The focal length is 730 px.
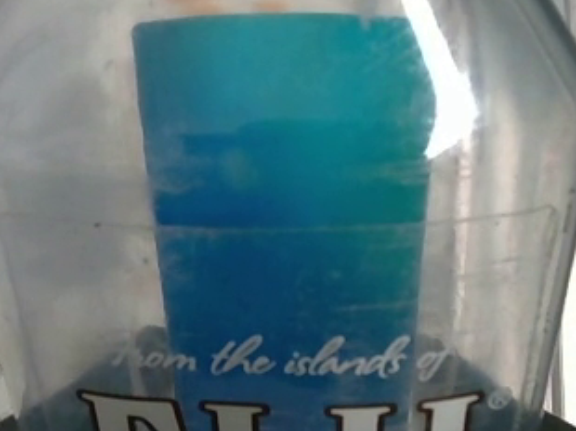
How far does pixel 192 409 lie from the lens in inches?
2.48

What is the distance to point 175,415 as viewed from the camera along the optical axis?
6.4 cm

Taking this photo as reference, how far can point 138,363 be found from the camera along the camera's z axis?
0.211ft

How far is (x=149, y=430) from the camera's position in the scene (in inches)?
2.56

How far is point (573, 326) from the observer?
0.36 m

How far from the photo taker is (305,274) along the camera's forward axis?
0.199ft

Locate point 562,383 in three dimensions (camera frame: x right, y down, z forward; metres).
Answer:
(0.134, 0.083, 0.352)

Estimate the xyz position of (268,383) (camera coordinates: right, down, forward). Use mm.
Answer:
(-2, 14, 61)

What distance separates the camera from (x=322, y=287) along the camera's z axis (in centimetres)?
6.1

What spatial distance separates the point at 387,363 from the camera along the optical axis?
0.06 meters

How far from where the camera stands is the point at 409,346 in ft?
0.20
